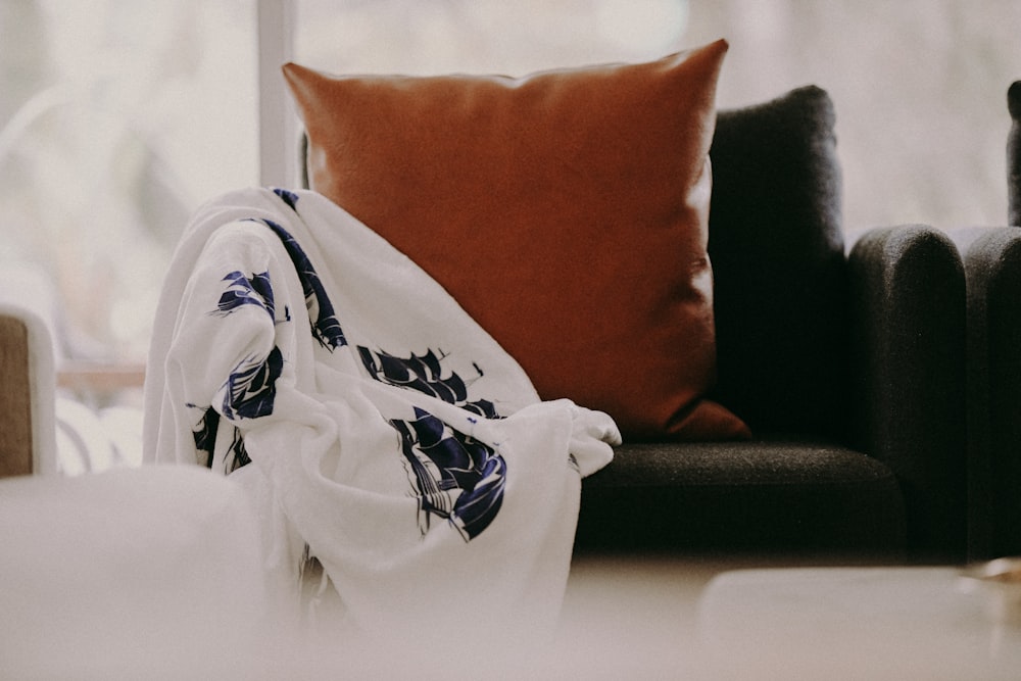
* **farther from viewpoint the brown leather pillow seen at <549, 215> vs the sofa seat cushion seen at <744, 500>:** the brown leather pillow
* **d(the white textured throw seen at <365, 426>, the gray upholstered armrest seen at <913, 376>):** 1.9 ft
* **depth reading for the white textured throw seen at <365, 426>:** 4.7 ft
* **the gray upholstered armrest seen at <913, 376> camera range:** 4.8 ft
